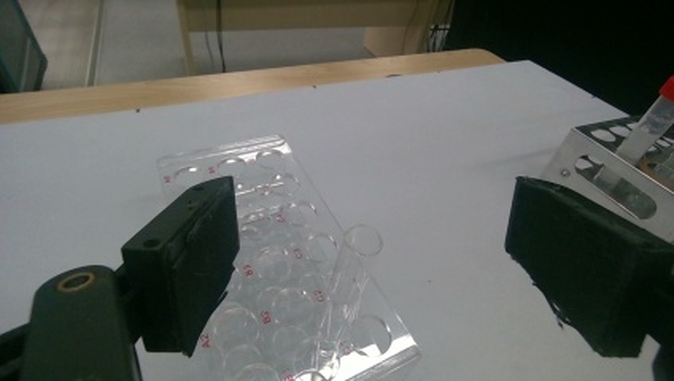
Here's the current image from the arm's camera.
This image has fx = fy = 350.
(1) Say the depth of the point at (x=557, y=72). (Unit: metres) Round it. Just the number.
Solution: 1.03
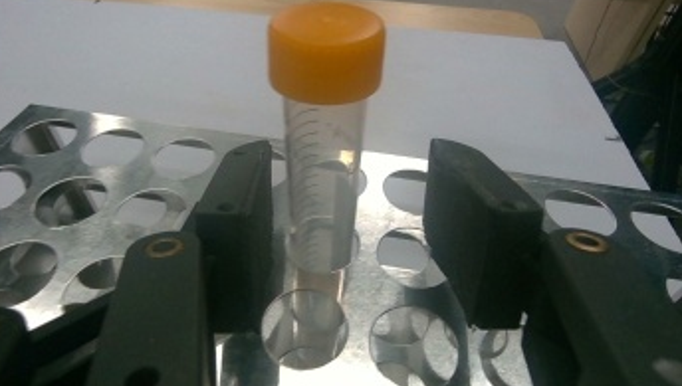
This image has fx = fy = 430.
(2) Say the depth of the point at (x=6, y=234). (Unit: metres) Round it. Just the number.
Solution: 0.10
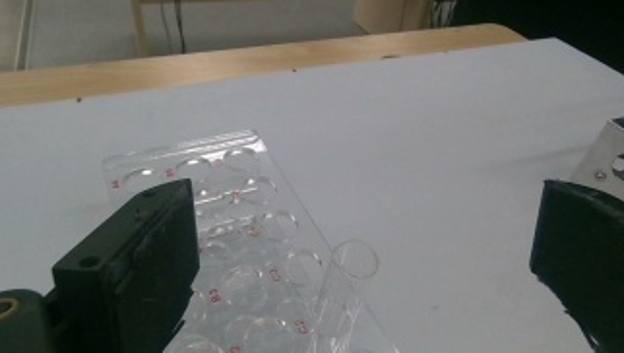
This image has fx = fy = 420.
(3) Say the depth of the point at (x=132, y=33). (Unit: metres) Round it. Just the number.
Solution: 1.98
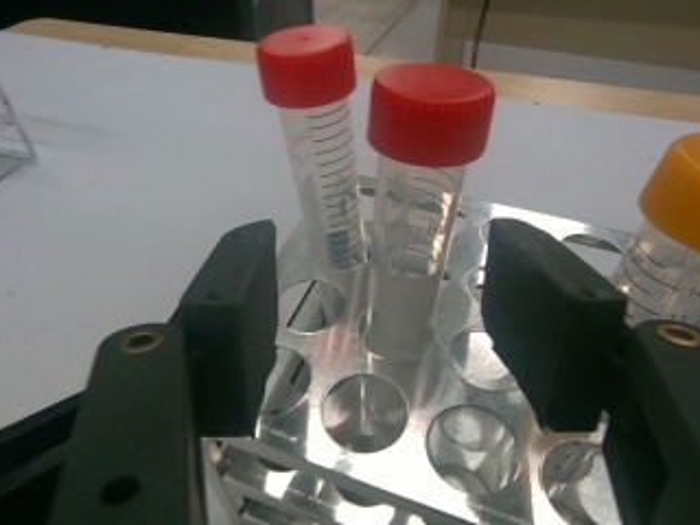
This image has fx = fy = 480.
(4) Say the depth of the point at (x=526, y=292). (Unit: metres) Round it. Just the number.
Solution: 0.08
